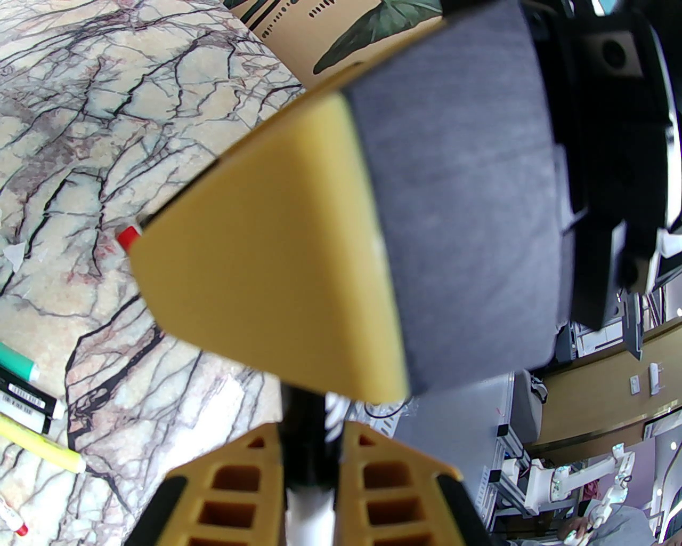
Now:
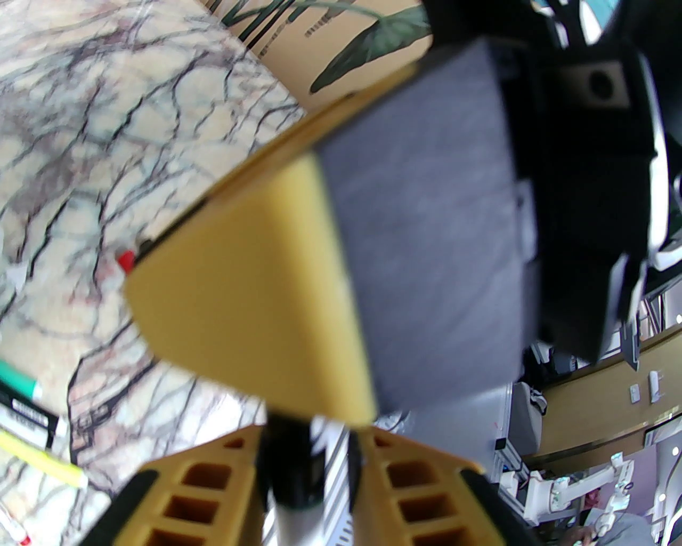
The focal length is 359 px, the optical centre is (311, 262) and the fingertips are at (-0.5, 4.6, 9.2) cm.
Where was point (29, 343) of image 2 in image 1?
[26, 324]
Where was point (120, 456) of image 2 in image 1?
[118, 439]
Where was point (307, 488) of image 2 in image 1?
[318, 470]
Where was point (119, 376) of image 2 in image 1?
[118, 357]
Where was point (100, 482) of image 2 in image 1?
[98, 466]
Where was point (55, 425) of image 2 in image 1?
[52, 408]
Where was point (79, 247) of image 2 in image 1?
[78, 225]
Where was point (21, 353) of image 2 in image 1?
[18, 334]
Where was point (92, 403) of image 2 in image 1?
[91, 385]
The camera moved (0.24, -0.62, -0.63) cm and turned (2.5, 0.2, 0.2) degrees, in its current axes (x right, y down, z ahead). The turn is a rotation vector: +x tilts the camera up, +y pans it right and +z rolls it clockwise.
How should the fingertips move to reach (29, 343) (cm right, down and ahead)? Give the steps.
Match in image 1: (26, 324)
Lens distortion: small
With the camera's turn undone = (26, 324) rotated by (-2.5, -0.2, -0.2) degrees = (22, 341)
Shift in x = 22 - 29 = -7 px, too small to triangulate
Depth ≈ 19.1 cm
Right of the camera ≈ -20.8 cm
Down from the camera ≈ 6.0 cm
Offset = (right, down, depth) - fingertips = (-20.8, 6.0, 19.1) - (-0.5, 4.6, 9.2) = (-20.3, 1.4, 9.9) cm
If I closed now, would that point be between the fingertips? no
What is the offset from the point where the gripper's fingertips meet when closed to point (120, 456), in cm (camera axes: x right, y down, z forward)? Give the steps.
Match in image 1: (118, 439)
Lens distortion: small
With the camera's turn undone = (118, 439) rotated by (-2.5, -0.2, -0.2) degrees = (113, 460)
Shift in x = 113 - 120 = -7 px, too small to triangulate
Depth ≈ 20.7 cm
Right of the camera ≈ -14.4 cm
Down from the camera ≈ 14.7 cm
Offset = (right, down, depth) - fingertips = (-14.4, 14.7, 20.7) - (-0.5, 4.6, 9.2) = (-13.9, 10.1, 11.5) cm
If I closed now, would that point be between the fingertips? no
